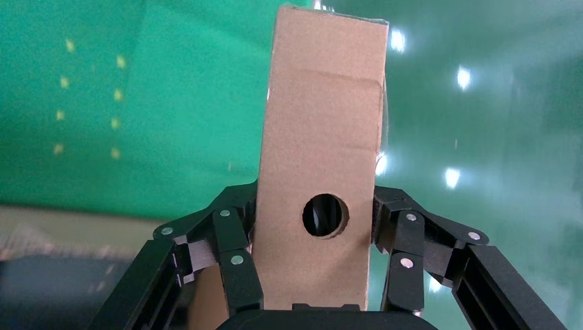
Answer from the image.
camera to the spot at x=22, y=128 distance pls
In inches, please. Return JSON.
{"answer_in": 17.6}
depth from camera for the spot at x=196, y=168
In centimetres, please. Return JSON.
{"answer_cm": 55.7}
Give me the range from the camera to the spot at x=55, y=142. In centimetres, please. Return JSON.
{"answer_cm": 46.5}
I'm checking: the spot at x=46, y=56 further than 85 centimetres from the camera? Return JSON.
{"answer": false}
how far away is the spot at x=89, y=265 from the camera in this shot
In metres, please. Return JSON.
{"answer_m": 0.506}
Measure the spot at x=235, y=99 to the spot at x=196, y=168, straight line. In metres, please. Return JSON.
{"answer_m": 0.151}
